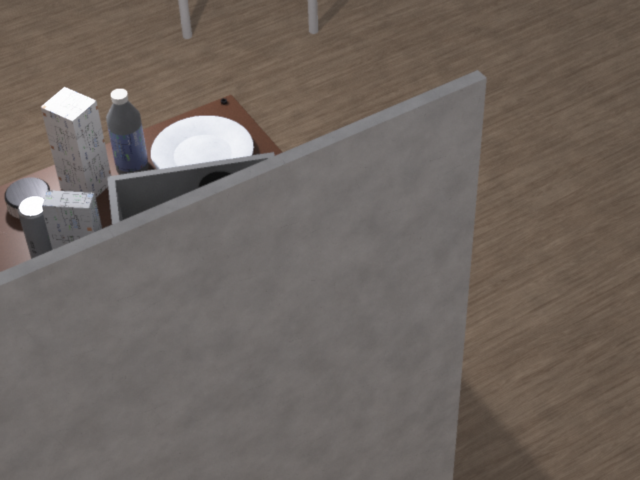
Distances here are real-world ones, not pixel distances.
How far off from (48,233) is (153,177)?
211 millimetres

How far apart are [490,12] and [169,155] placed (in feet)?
5.580

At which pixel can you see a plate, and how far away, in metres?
(200, 142), 2.481 metres

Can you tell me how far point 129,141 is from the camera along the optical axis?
2.359 m

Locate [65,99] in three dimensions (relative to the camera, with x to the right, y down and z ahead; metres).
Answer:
(-0.457, -0.252, 2.274)

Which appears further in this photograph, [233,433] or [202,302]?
[233,433]

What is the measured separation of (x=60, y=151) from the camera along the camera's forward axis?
2.320 m

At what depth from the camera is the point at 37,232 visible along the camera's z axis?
2193 millimetres

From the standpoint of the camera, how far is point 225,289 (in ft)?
5.525

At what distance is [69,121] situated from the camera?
223.9 cm

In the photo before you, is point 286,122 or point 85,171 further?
point 286,122

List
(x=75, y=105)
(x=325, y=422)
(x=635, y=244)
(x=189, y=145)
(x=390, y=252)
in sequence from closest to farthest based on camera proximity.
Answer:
(x=390, y=252), (x=325, y=422), (x=75, y=105), (x=189, y=145), (x=635, y=244)

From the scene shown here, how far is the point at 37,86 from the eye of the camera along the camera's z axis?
12.026ft

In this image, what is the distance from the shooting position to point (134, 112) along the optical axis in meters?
2.340

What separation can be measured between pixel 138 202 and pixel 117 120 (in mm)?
163

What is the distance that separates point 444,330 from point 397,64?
1771 mm

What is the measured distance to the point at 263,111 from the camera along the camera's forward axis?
3559mm

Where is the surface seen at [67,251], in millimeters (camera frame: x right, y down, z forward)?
(-299, 14, 1497)
